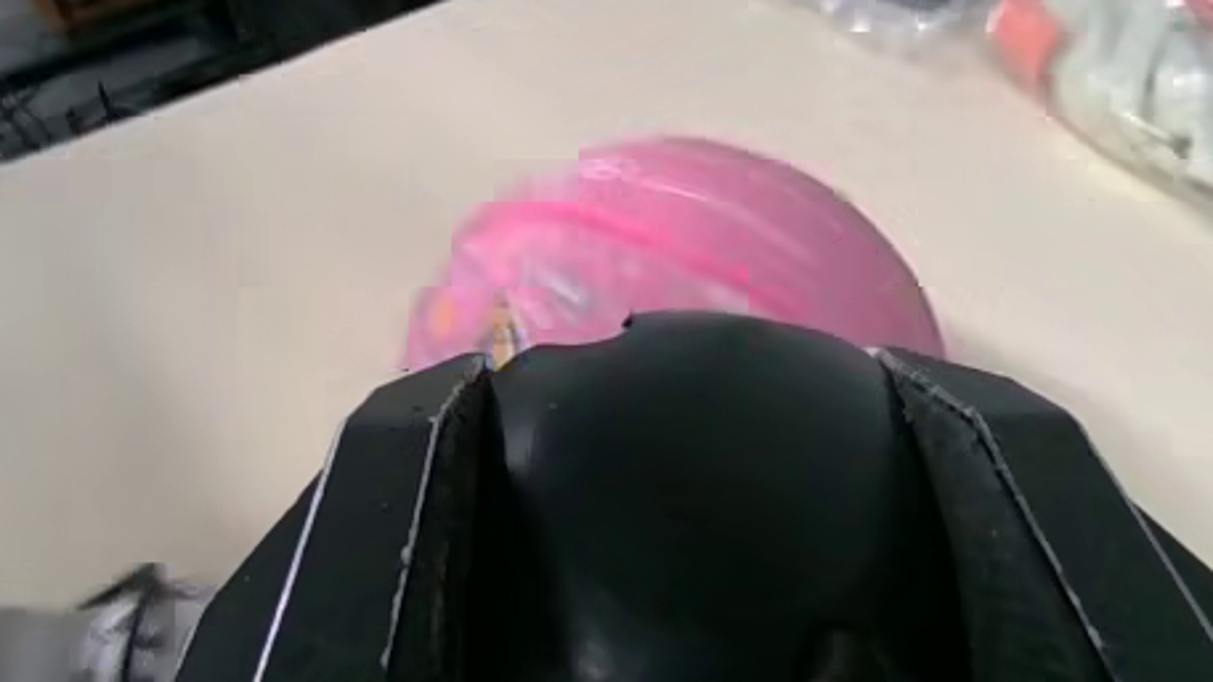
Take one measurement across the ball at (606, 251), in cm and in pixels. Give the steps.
Physical size ≈ 13.4 cm
Opposite edges: (449, 255), (892, 244)
Apparent size = √((892 − 449)² + (255 − 244)²) = 443 px
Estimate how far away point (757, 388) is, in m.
0.084
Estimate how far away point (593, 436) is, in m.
0.081
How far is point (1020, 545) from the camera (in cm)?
6.5
